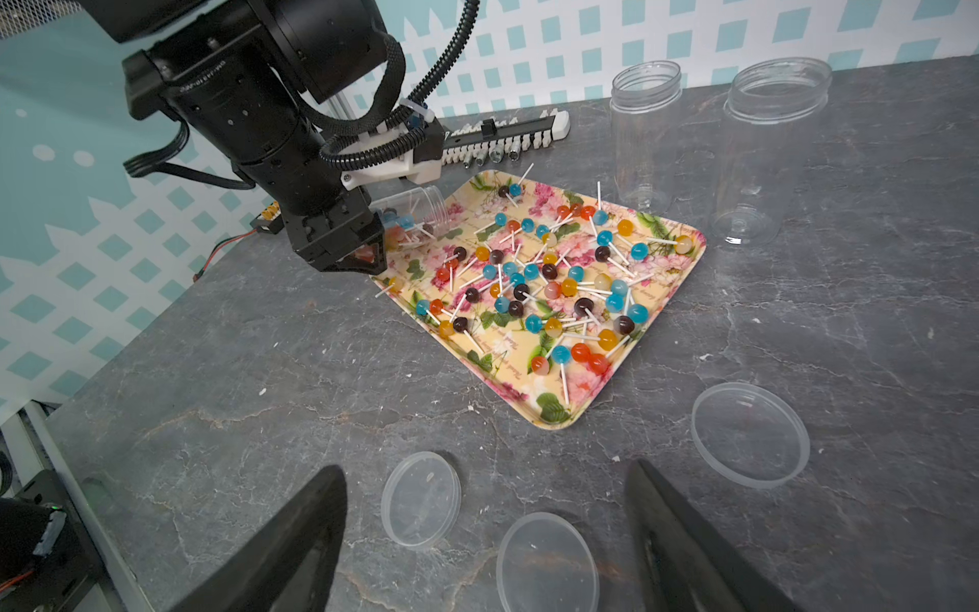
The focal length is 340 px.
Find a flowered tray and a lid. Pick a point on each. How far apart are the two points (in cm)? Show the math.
Flowered tray: at (532, 391), depth ≈ 26.6 cm
Lid: at (545, 564), depth ≈ 20.0 cm
Offset in the image plane ≈ 7.7 cm
Depth offset = 26.6 − 20.0 = 6.6 cm
Distance = √(offset in the image plane² + depth offset²) = √(7.7² + 6.6²) = 10.1 cm
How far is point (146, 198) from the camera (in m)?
0.579
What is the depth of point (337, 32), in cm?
20.2
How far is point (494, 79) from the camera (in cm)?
63.3
